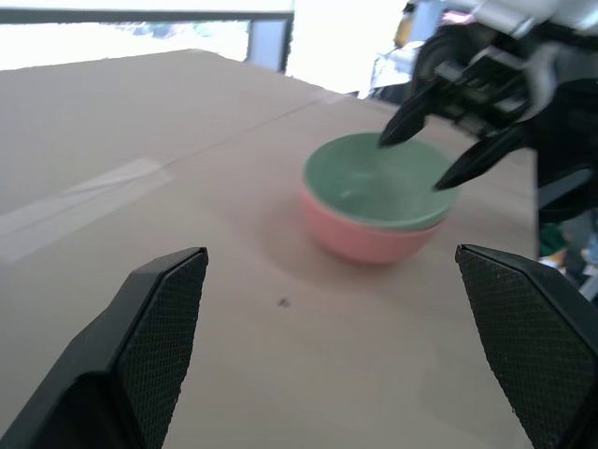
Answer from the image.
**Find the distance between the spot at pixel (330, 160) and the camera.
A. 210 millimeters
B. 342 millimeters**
B. 342 millimeters

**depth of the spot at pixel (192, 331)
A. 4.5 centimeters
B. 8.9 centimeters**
B. 8.9 centimeters

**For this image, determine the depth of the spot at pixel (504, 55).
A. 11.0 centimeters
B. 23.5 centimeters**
B. 23.5 centimeters

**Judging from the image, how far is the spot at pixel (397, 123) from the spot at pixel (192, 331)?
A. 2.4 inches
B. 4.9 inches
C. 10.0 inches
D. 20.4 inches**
C. 10.0 inches

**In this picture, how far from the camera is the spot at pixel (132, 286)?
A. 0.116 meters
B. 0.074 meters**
B. 0.074 meters

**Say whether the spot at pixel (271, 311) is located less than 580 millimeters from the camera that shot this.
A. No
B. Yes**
B. Yes

